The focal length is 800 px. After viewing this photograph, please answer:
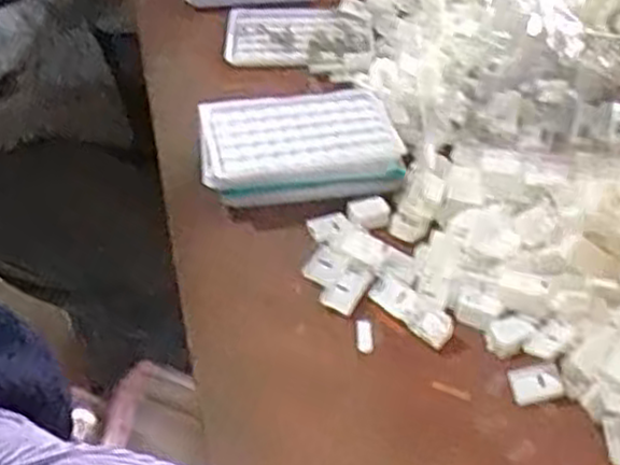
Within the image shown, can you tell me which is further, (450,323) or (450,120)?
(450,120)

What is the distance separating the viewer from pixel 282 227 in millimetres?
547

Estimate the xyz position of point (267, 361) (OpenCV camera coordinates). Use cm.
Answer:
(-2.4, 7.4, 46.4)

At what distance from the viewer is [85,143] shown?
3.156ft

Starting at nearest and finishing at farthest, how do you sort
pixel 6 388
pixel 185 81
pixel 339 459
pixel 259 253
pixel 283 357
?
pixel 6 388
pixel 339 459
pixel 283 357
pixel 259 253
pixel 185 81

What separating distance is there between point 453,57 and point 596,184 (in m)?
0.249

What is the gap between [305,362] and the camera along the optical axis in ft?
1.511

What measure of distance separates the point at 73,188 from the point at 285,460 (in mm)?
611

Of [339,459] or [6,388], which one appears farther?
[339,459]

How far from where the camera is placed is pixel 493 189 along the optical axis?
1.652ft

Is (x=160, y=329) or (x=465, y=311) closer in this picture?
(x=465, y=311)

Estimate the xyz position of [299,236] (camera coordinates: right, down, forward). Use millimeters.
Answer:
(-6, 3, 541)

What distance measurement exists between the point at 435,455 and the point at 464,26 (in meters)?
0.403

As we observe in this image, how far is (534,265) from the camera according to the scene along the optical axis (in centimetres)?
47.3

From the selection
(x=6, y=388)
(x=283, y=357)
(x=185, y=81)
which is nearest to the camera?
(x=6, y=388)

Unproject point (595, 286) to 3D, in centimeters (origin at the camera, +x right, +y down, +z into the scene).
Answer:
(16.6, 3.1, 45.3)

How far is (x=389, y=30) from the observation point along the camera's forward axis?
0.747m

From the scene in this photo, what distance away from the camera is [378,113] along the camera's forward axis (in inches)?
23.59

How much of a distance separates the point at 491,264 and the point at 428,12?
1.098 ft

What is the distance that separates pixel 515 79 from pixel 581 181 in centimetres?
10.1

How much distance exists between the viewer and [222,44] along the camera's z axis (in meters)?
0.754

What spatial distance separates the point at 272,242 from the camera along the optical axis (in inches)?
21.19

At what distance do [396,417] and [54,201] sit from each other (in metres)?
0.624
